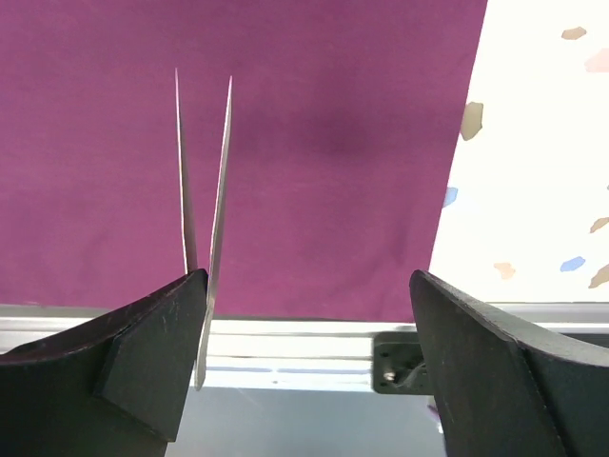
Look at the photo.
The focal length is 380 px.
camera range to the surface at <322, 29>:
0.169 m
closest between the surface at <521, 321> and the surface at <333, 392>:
the surface at <521, 321>
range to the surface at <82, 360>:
0.068 m
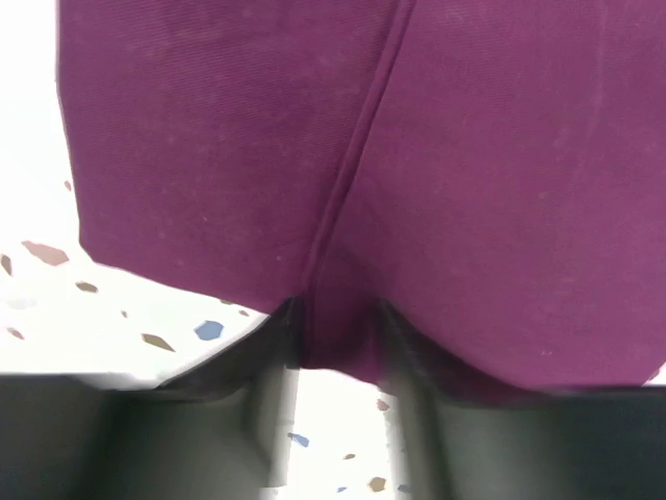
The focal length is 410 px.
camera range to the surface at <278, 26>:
0.117 m
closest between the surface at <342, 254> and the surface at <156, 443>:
the surface at <156, 443>
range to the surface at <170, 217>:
0.150 m
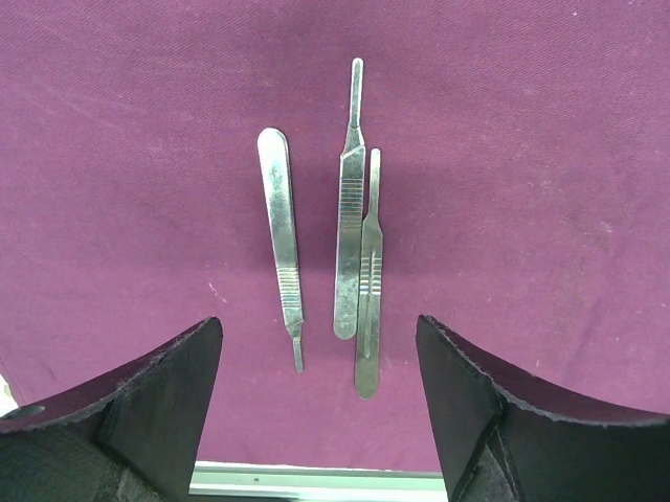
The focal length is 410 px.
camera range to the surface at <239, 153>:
0.157 m
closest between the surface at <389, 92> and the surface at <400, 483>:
the surface at <389, 92>
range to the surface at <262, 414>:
0.233 m
